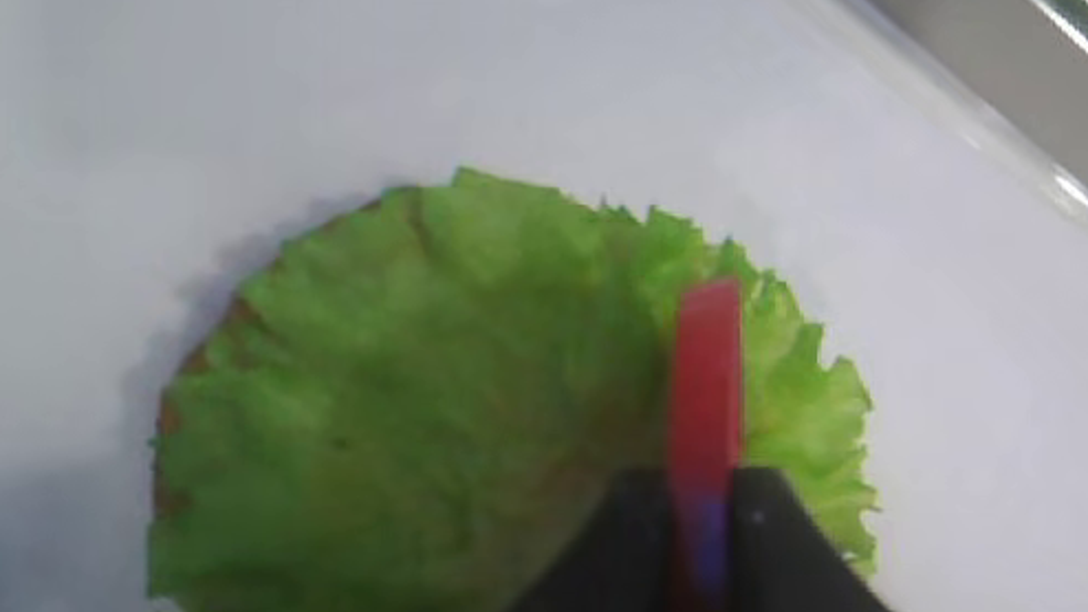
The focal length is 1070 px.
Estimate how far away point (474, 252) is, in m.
0.173
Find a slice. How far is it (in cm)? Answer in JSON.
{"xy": [703, 406], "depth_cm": 11.9}
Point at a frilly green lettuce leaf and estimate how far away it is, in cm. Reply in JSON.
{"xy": [415, 452], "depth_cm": 17.1}
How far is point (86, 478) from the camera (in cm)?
17.5
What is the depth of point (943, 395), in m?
0.219
